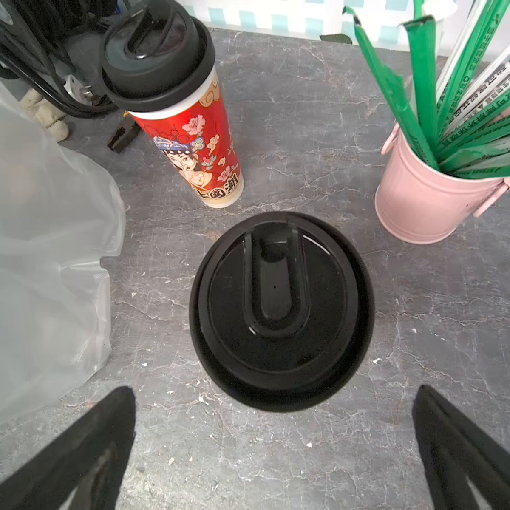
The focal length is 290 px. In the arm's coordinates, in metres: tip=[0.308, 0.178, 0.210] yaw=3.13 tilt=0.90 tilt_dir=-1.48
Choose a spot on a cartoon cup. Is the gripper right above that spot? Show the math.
Cartoon cup: at (160, 78)
Where the gripper would land: (283, 405)
Error right in the picture ≈ -0.084 m
Error up in the picture ≈ 0.186 m
Picture right, in the arm's axes = (cos(yaw), sin(yaw)) = (cos(3.13), sin(3.13)) = (-1.000, 0.012)
Picture up, in the arm's axes = (-sin(yaw), cos(yaw)) = (-0.012, -1.000)
Move = error right · picture right + error up · picture up = -0.084 · (-1.000, 0.012) + 0.186 · (-0.012, -1.000) = (0.082, -0.187) m
Goal = tip + move = (0.308, 0.178) + (0.082, -0.187) = (0.390, -0.009) m
Distance to move = √(0.082² + (-0.187)²) = 0.204 m
Lined up (within 0.02 m)? 0.204 ≥ 0.02, so no
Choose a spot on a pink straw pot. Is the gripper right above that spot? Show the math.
Pink straw pot: at (423, 200)
Where the gripper would land: (283, 405)
Error right in the picture ≈ 0.113 m
Error up in the picture ≈ 0.145 m
Picture right, in the arm's axes = (cos(yaw), sin(yaw)) = (cos(3.13), sin(3.13)) = (-1.000, 0.012)
Picture up, in the arm's axes = (-sin(yaw), cos(yaw)) = (-0.012, -1.000)
Move = error right · picture right + error up · picture up = 0.113 · (-1.000, 0.012) + 0.145 · (-0.012, -1.000) = (-0.115, -0.144) m
Goal = tip + move = (0.308, 0.178) + (-0.115, -0.144) = (0.193, 0.034) m
Distance to move = √((-0.115)² + (-0.144)²) = 0.184 m
Lined up (within 0.02 m)? 0.184 ≥ 0.02, so no
